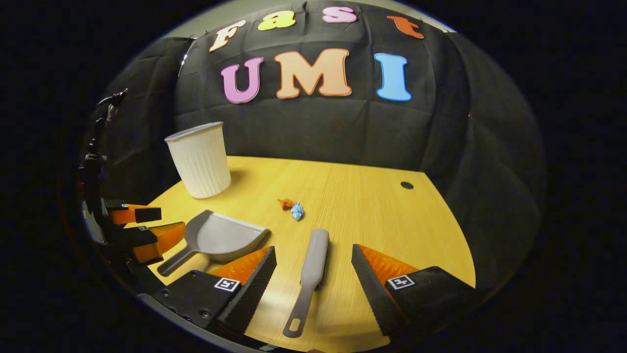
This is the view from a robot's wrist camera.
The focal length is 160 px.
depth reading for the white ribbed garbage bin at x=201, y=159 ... 39.7 cm
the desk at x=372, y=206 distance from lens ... 45.9 cm
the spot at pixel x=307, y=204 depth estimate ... 47.2 cm
